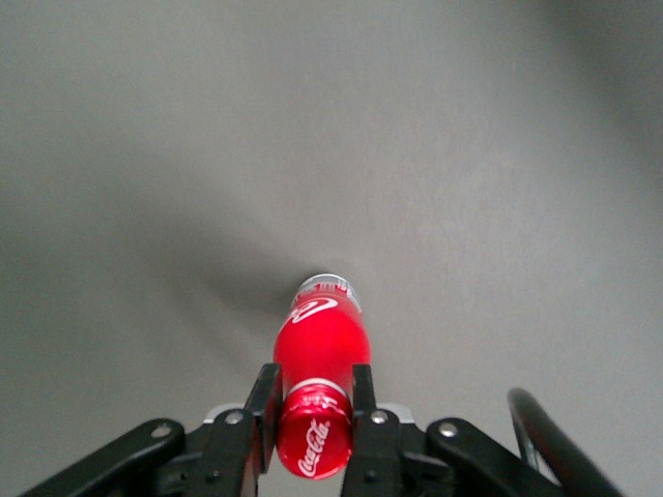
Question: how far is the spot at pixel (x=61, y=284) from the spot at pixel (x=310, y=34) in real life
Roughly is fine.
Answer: about 27 centimeters

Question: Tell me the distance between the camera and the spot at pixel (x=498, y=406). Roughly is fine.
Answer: about 34 centimeters

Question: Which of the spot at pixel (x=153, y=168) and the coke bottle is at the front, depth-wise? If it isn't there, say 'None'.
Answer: the coke bottle

